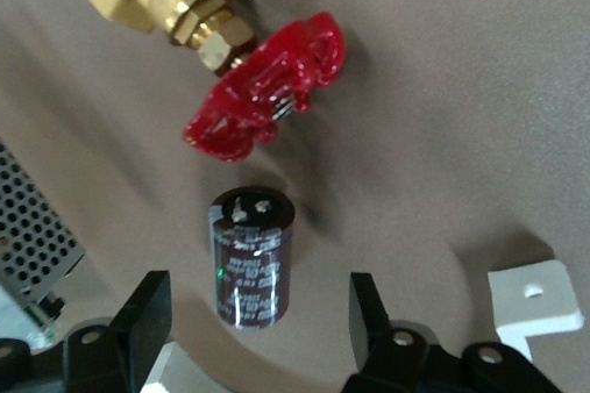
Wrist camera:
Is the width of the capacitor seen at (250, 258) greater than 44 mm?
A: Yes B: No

B

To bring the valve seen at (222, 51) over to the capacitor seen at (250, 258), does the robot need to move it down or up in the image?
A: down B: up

A

